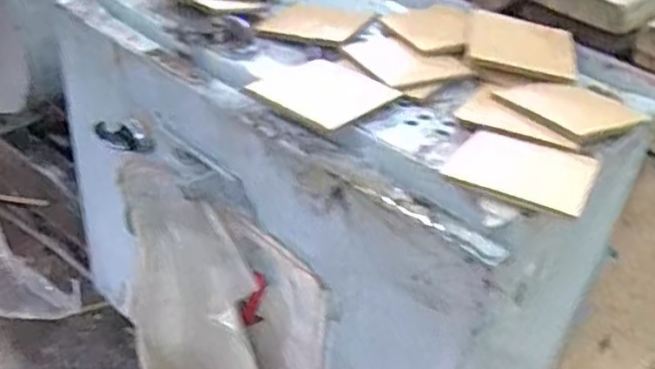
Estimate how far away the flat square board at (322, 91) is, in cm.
40.0
